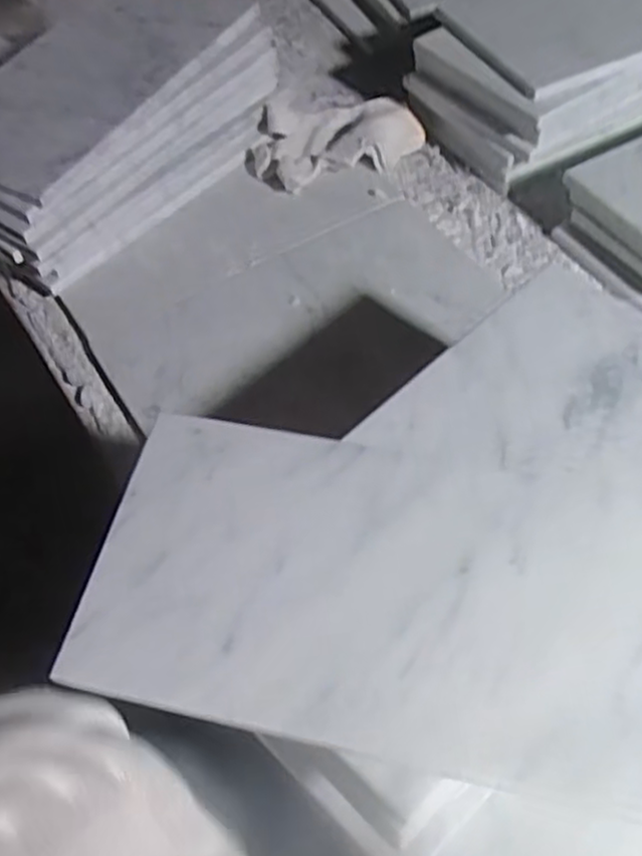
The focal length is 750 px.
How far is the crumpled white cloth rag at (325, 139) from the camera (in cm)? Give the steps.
Opposite edges: (249, 148), (425, 144)
Physical span ≈ 16.1 cm
Apparent span = √((425 - 249)² + (148 - 144)²) = 176 px
Distance = focal length × physical span / apparent span = 750 × 16.1 / 176 = 68.6 cm
